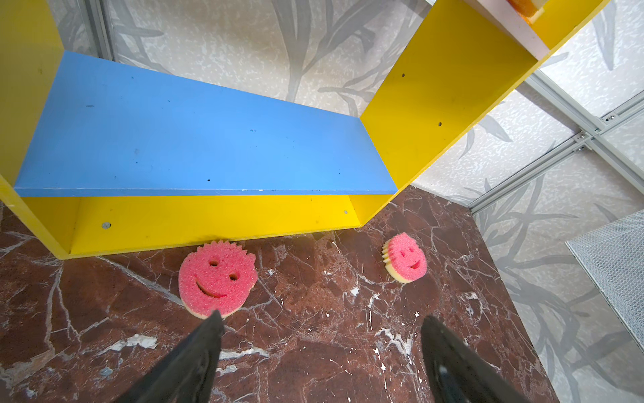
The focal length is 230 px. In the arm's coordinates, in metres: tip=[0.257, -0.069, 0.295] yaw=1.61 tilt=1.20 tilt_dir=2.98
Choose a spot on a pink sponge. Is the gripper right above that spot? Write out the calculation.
Pink sponge: pixel (218, 274)
Spot straight below the gripper: (218, 379)
Offset right in the picture ≈ -0.036 m
Offset up in the picture ≈ 0.110 m
Picture right, in the arm's axes = (cos(yaw), sin(yaw)) = (cos(1.61), sin(1.61)) = (-0.039, 0.999)
Picture up, in the arm's axes = (-sin(yaw), cos(yaw)) = (-0.999, -0.039)
Move = offset right × picture right + offset up × picture up = -0.036 × (-0.039, 0.999) + 0.110 × (-0.999, -0.039) = (-0.108, -0.040) m
Target = tip + move = (0.257, -0.069) + (-0.108, -0.040) = (0.149, -0.109) m
Length of the move = √((-0.108)² + (-0.040)²) = 0.115 m
Lined up (within 0.02 m)? 0.115 ≥ 0.02, so no
